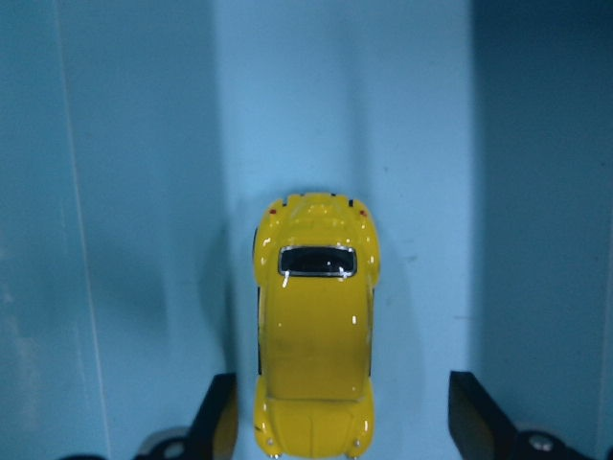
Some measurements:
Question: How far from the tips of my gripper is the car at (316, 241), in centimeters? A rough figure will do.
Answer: Approx. 6 centimeters

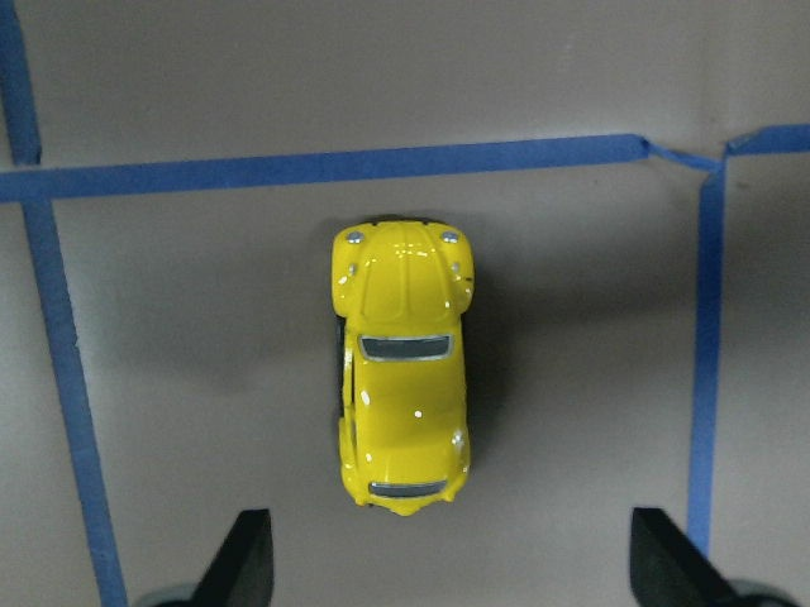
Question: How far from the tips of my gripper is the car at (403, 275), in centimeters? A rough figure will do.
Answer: Approx. 8 centimeters

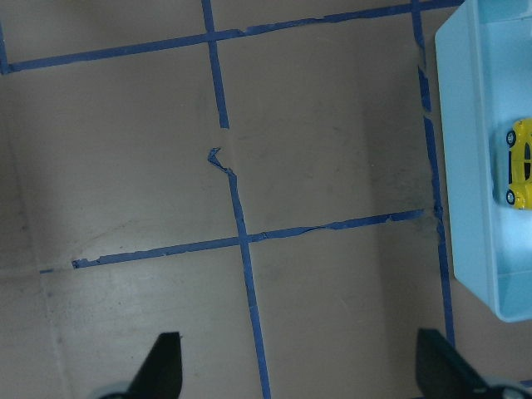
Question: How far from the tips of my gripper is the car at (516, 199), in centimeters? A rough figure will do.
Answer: Approx. 40 centimeters

